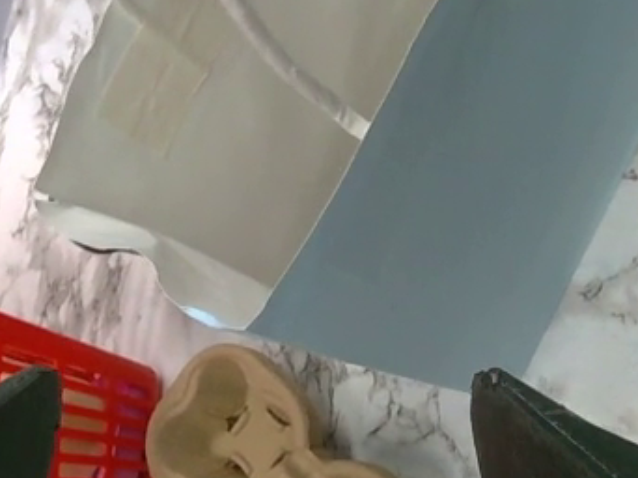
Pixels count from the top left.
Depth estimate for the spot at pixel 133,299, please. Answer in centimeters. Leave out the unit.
57.3
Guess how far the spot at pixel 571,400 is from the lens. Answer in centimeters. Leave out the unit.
40.3
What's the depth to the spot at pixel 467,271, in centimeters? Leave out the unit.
29.3
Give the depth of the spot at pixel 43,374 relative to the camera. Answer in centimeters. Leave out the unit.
14.0
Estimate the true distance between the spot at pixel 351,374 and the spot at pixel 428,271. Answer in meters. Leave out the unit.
0.219
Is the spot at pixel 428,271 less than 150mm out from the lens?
no
